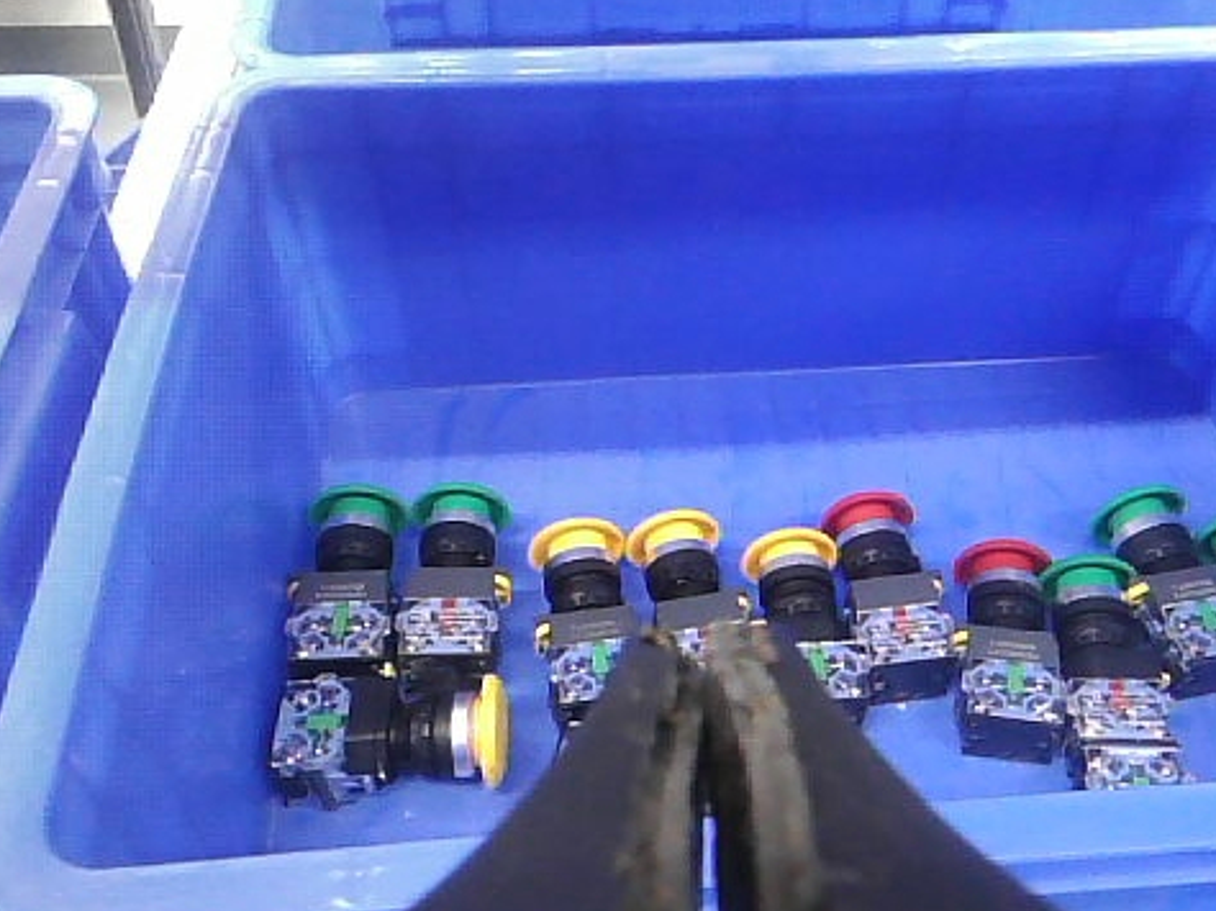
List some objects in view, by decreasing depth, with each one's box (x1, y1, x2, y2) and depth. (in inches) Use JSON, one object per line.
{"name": "black part with green cap", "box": [1093, 485, 1201, 575], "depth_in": 19.4}
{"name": "black part with green cap", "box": [413, 482, 511, 567], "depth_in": 19.0}
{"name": "black part with yellow cap", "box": [626, 508, 749, 660], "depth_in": 19.0}
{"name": "black part with green cap", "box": [310, 482, 408, 572], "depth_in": 18.9}
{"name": "black part with yellow cap", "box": [741, 526, 849, 642], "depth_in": 18.8}
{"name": "black part with green cap", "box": [1042, 554, 1162, 680], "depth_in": 18.0}
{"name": "black part with yellow cap", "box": [528, 516, 641, 736], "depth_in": 17.9}
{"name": "black part with yellow cap", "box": [390, 675, 511, 788], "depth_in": 16.6}

